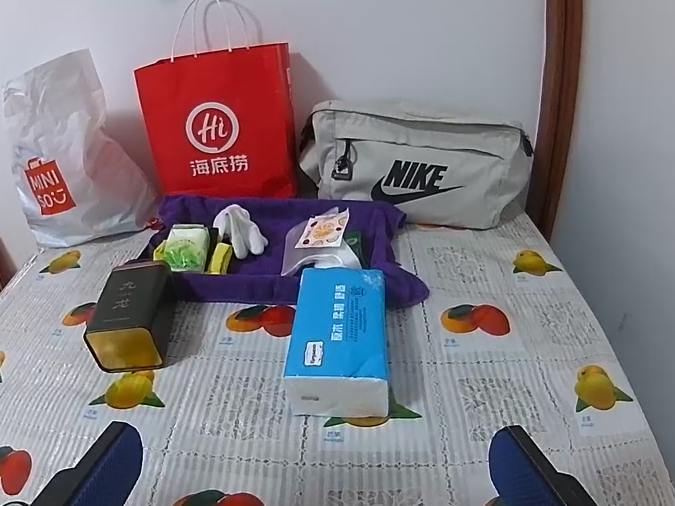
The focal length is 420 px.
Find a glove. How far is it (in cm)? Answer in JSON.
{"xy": [234, 225], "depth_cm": 54.4}
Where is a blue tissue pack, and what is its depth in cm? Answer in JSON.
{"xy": [335, 362], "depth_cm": 34.7}
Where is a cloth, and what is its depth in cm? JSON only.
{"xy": [253, 279], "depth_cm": 48.1}
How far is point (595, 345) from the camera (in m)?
0.413
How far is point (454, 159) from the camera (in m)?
0.576
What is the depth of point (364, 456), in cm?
33.7
